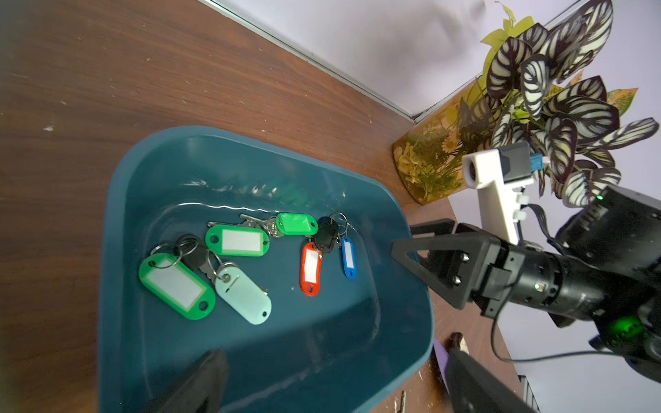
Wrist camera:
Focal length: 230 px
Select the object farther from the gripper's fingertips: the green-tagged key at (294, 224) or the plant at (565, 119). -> the plant
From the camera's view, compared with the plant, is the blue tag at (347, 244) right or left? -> left
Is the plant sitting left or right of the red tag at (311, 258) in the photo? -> right
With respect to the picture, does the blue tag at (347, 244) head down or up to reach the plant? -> up
